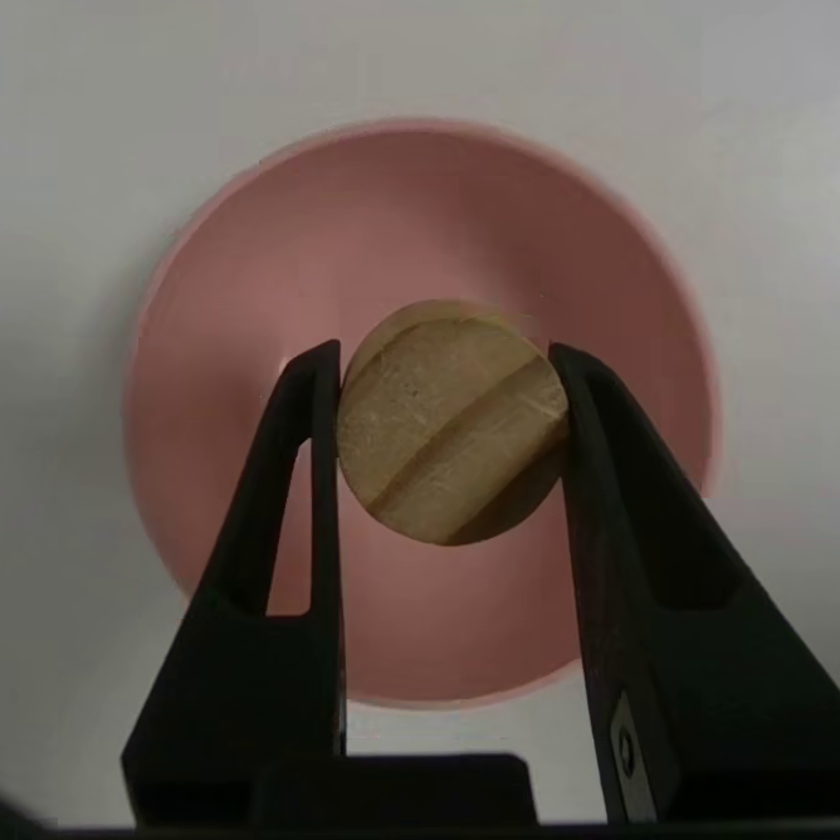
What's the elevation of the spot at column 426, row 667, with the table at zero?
~5.9 cm
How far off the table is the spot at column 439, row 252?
~1.9 cm
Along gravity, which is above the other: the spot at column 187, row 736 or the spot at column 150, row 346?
The spot at column 187, row 736
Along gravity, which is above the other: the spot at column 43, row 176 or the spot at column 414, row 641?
The spot at column 414, row 641
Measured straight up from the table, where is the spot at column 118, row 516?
~0.0 cm
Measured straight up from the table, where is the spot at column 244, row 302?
~3.5 cm
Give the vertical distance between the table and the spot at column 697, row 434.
~7.2 cm
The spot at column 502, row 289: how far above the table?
~1.8 cm
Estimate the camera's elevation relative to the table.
~27.1 cm
